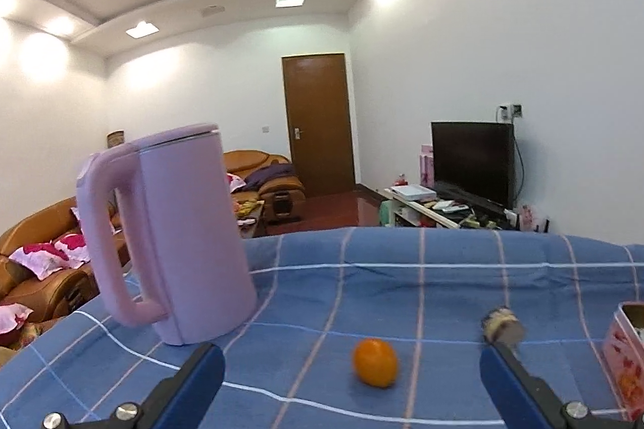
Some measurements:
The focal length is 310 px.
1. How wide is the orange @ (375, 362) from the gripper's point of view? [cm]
3.6
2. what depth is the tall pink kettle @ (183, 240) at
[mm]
259
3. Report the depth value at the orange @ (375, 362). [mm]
220
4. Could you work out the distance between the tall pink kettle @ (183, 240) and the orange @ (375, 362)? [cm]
20.1
